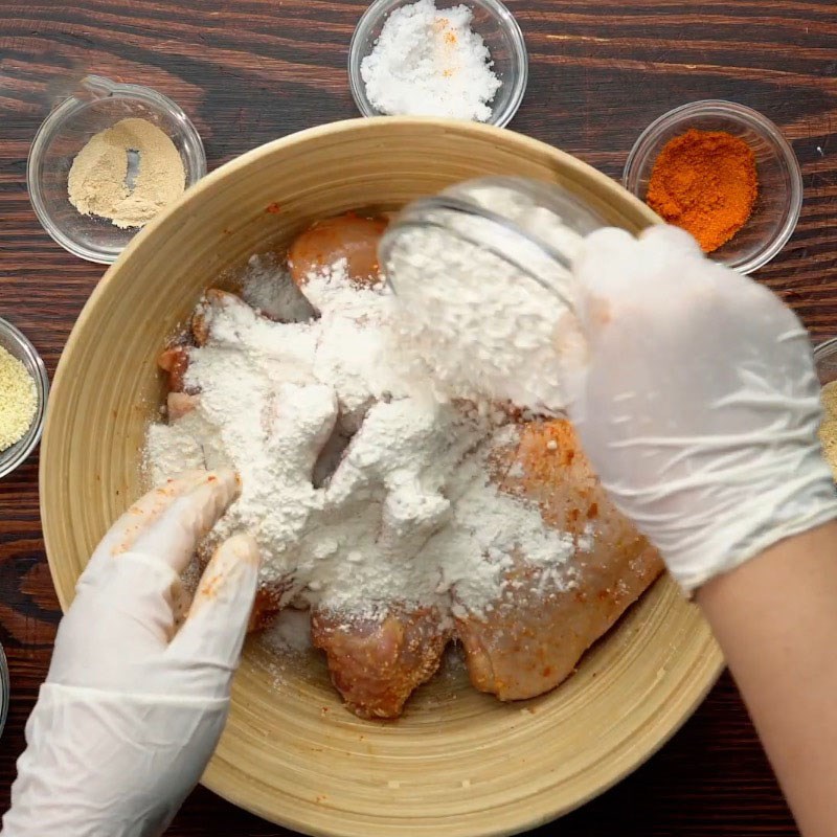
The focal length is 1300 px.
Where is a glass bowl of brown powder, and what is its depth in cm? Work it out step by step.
Location: (110, 165)
Edges: (49, 232), (168, 98)
Size in the image = sqrt((168 - 49)^2 + (232 - 98)^2) = 179 px
Physical size: about 8.2 cm
Distance = focal length * physical size / size in the image = 1300 * 8.2 / 179 = 59.6 cm
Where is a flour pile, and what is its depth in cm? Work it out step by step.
Location: (351, 456)
Edges: (203, 315), (567, 588)
Size in the image = sqrt((567 - 203)^2 + (588 - 315)^2) = 455 px
Physical size: about 18.6 cm
Distance = focal length * physical size / size in the image = 1300 * 18.6 / 455 = 53.1 cm
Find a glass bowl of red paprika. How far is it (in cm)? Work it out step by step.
Location: (721, 179)
Edges: (650, 125), (790, 235)
Size in the image = sqrt((790 - 650)^2 + (235 - 125)^2) = 178 px
Physical size: about 8.1 cm
Distance = focal length * physical size / size in the image = 1300 * 8.1 / 178 = 59.2 cm
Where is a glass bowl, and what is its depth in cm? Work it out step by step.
Location: (74, 136)
Edges: (47, 230), (148, 88)
Size in the image = sqrt((148 - 47)^2 + (230 - 88)^2) = 174 px
Physical size: about 7.9 cm
Distance = focal length * physical size / size in the image = 1300 * 7.9 / 174 = 59.0 cm
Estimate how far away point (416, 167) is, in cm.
53.0
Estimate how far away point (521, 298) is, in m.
0.470
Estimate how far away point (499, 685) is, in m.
0.539
